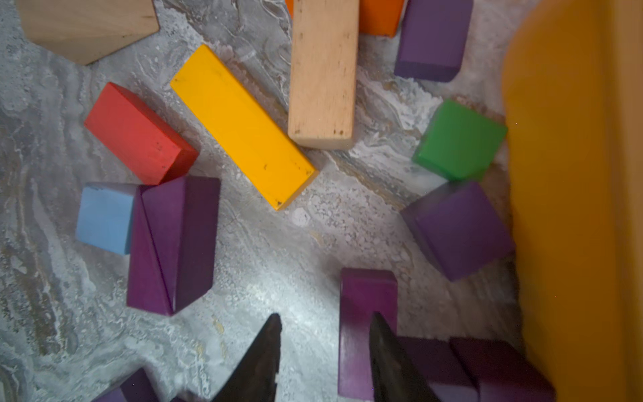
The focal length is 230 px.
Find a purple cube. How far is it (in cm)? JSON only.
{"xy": [436, 21], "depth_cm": 10.5}
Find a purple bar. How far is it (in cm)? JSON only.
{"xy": [432, 356], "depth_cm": 11.0}
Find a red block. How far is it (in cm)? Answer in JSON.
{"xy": [124, 123], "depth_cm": 12.9}
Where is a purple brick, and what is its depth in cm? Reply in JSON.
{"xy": [507, 380], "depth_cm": 9.4}
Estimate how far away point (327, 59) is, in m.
0.098
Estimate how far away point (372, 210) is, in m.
0.126
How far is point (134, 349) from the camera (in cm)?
14.9
